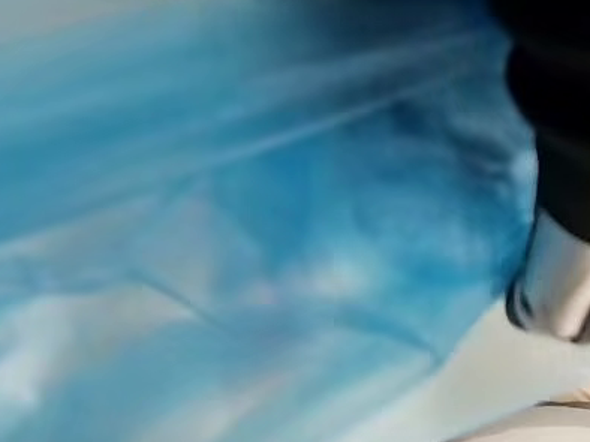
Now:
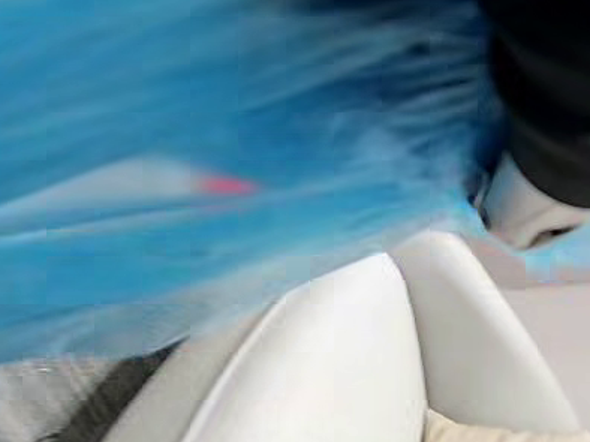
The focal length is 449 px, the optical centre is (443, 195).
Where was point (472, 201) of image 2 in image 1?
on the gripper
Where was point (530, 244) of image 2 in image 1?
on the gripper
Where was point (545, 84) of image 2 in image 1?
on the gripper
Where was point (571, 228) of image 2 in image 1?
on the gripper
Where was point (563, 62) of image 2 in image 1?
on the gripper
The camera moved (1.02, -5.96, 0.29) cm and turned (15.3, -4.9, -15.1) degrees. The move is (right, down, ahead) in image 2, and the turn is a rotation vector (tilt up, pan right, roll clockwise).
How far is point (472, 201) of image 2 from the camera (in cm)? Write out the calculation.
In image 1: it moves with the camera, so can't triangulate
Depth ≈ 10.4 cm
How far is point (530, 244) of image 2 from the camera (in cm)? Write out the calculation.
In image 1: it moves with the camera, so can't triangulate
Depth ≈ 9.7 cm
